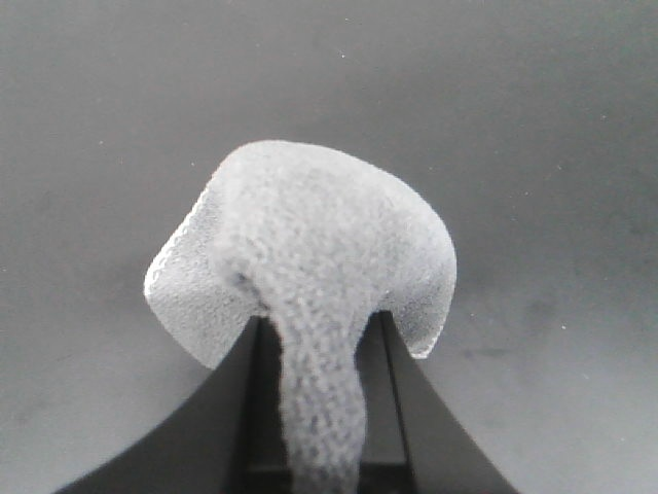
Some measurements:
- dist the spot at x=504, y=250 to the spot at x=419, y=71 (metres): 0.124
- estimated depth of the spot at x=289, y=35 (metres): 0.334
- the spot at x=419, y=71 z-depth (metres): 0.318
- farther from viewpoint the spot at x=207, y=64 vs the spot at x=504, y=250: spot at x=207, y=64
- the spot at x=601, y=29 range from camera (metres): 0.326
- distance from the spot at x=228, y=363 to the spot at x=289, y=35 (metres): 0.281
- camera depth of the spot at x=228, y=363 (metres): 0.097
- point-to-point distance the spot at x=207, y=64–the spot at x=601, y=29 (metres): 0.253
